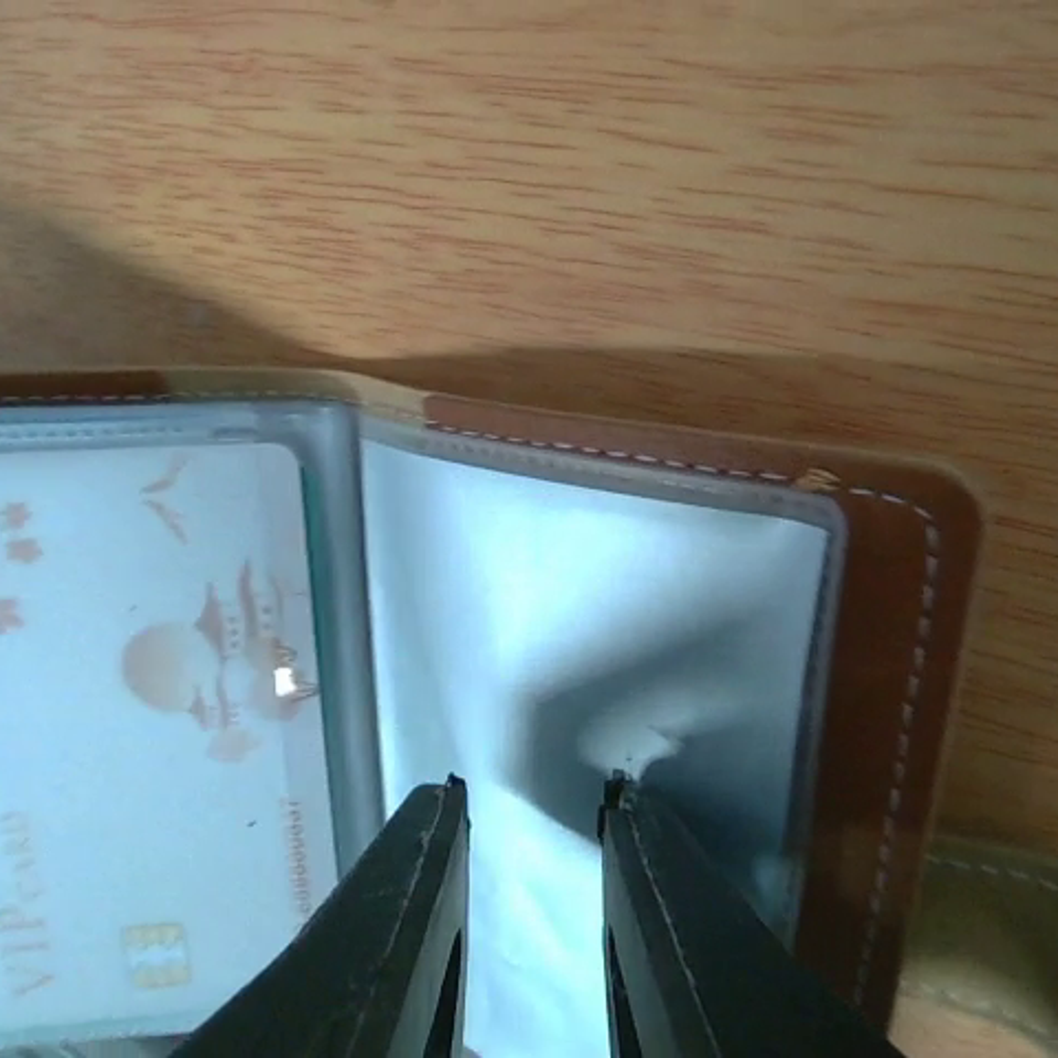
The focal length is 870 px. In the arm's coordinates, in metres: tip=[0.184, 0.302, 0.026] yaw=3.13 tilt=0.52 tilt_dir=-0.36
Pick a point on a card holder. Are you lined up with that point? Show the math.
Card holder: at (527, 605)
Going straight down, the gripper lands at: (558, 802)
Gap right in the image: about -0.003 m
Gap up in the image: about 0.024 m
Image right, in the arm's axes = (cos(yaw), sin(yaw)) = (cos(3.13), sin(3.13)) = (-1.000, 0.012)
Image up, in the arm's axes = (-sin(yaw), cos(yaw)) = (-0.012, -1.000)
Move = gap right * image right + gap up * image up = -0.003 * (-1.000, 0.012) + 0.024 * (-0.012, -1.000) = (0.003, -0.024) m
Target = tip + move = (0.184, 0.302) + (0.003, -0.024) = (0.187, 0.278) m
Distance to move = sqrt(0.003^2 + (-0.024)^2) = 0.024 m
Lined up (within 0.02 m)? 0.024 >= 0.02, so no
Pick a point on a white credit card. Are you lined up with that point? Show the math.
White credit card: at (78, 629)
Going straight down, the gripper lands at: (558, 802)
Gap right in the image: about -0.058 m
Gap up in the image: about 0.016 m
Image right, in the arm's axes = (cos(yaw), sin(yaw)) = (cos(3.13), sin(3.13)) = (-1.000, 0.012)
Image up, in the arm's axes = (-sin(yaw), cos(yaw)) = (-0.012, -1.000)
Move = gap right * image right + gap up * image up = -0.058 * (-1.000, 0.012) + 0.016 * (-0.012, -1.000) = (0.058, -0.017) m
Target = tip + move = (0.184, 0.302) + (0.058, -0.017) = (0.242, 0.285) m
Distance to move = sqrt(0.058^2 + (-0.017)^2) = 0.060 m
Lined up (within 0.02 m)? 0.060 >= 0.02, so no
